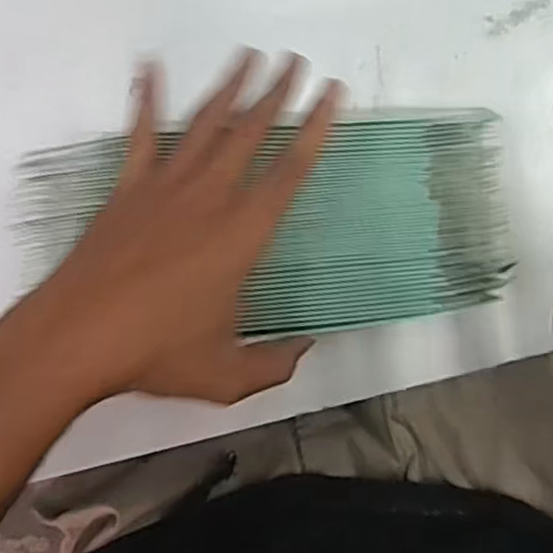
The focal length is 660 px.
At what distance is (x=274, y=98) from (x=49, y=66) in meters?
0.180

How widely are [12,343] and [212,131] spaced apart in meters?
0.127

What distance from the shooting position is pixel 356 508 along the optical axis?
0.466 meters

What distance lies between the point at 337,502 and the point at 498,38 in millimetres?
340

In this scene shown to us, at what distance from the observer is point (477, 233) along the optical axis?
0.349 meters

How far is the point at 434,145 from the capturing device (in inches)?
13.46

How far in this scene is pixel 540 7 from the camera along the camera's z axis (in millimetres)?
428

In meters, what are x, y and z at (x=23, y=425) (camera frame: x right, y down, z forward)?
(-0.101, 0.059, 0.284)

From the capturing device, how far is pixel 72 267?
0.981 ft

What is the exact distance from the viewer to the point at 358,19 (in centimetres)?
42.8

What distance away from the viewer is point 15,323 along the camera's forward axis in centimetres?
28.9

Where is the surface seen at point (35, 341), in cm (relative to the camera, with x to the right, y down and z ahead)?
(-9.8, 2.6, 28.4)

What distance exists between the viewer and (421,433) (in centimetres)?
49.5

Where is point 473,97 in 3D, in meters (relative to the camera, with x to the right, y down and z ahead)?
(0.136, -0.123, 0.431)

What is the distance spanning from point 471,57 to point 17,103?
0.983 ft

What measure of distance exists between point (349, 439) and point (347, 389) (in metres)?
0.066

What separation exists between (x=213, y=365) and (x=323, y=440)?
0.209m

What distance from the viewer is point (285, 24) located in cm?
42.7
